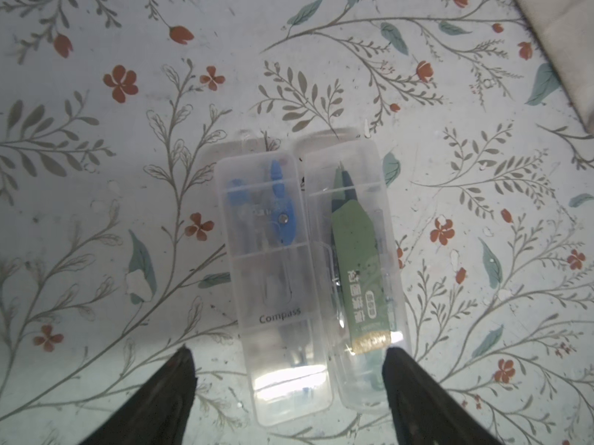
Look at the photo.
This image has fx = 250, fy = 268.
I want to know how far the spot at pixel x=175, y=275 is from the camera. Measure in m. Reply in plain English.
Relative to the camera, the spot at pixel x=175, y=275 sits at a depth of 0.13 m.

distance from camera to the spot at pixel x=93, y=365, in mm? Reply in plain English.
The spot at pixel x=93, y=365 lies at roughly 125 mm from the camera.

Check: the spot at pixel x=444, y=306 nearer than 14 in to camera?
yes

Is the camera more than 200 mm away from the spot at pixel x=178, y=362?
no

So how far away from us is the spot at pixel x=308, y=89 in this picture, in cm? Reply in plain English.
The distance from the camera to the spot at pixel x=308, y=89 is 14 cm.

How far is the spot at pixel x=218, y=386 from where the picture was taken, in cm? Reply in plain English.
The depth of the spot at pixel x=218, y=386 is 13 cm.

